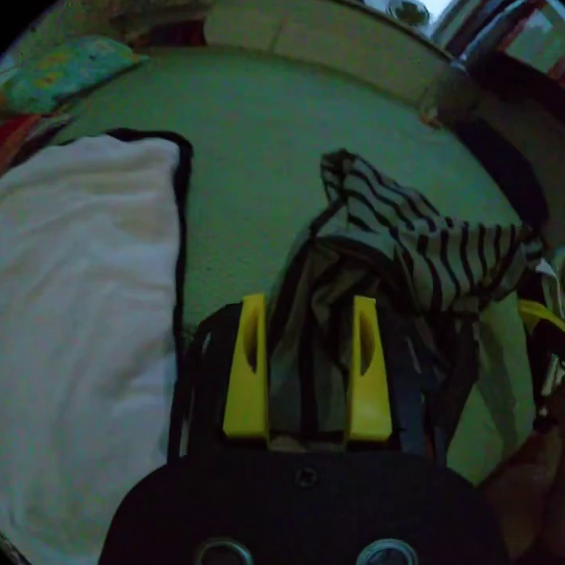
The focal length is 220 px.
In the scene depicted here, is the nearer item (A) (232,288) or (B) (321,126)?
(A) (232,288)

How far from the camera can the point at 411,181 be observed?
484 mm

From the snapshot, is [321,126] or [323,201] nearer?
[323,201]

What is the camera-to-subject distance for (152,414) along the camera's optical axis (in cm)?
14.8

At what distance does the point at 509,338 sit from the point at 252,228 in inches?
21.85

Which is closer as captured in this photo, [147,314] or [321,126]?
[147,314]

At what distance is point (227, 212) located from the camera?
0.977 ft

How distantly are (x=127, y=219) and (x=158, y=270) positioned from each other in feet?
0.20

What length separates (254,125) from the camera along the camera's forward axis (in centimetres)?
43.0

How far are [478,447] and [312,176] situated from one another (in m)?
0.57

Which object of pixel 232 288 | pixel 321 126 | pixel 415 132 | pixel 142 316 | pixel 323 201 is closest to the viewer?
pixel 142 316

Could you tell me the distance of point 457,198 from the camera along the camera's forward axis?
549 mm

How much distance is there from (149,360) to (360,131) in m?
0.72

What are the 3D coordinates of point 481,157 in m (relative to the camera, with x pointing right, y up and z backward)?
(1.343, 0.955, -1.030)

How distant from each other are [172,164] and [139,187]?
48mm

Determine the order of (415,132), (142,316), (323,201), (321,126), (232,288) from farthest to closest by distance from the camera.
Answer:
(415,132) > (321,126) > (323,201) > (232,288) > (142,316)

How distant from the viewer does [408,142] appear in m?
0.65

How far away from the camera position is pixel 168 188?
21.6 cm

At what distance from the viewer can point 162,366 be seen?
0.17 m

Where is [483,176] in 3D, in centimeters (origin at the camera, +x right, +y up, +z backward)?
(112.5, 67.2, -87.4)

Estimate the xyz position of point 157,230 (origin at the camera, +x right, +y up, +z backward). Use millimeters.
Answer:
(-124, 53, -202)

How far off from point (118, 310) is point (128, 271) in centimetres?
3.6

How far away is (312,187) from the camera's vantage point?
0.36 m
